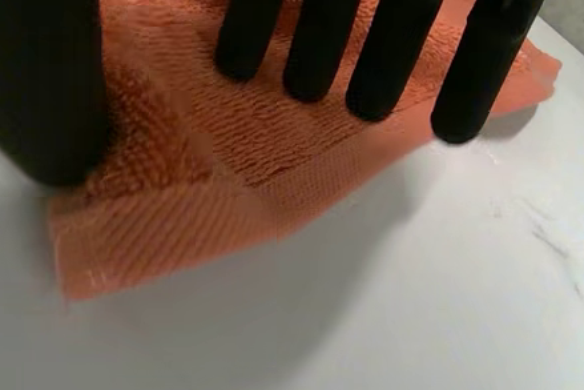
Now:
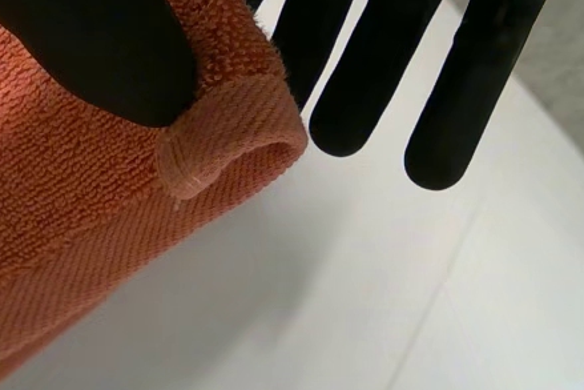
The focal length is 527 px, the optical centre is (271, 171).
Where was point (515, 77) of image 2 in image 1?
out of view
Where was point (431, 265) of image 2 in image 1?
out of view
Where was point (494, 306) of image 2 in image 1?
out of view
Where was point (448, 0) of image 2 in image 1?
out of view
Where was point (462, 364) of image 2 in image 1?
out of view
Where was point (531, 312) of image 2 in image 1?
out of view
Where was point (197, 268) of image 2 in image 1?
out of view
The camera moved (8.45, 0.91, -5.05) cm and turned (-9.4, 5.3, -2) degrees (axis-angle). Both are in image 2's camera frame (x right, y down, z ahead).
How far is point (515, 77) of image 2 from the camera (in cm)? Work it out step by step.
In image 1: out of view, so can't triangulate
Depth by eye ≈ 55.8 cm
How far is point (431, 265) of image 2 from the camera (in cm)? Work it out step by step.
In image 1: out of view, so can't triangulate
Depth by eye ≈ 28.9 cm
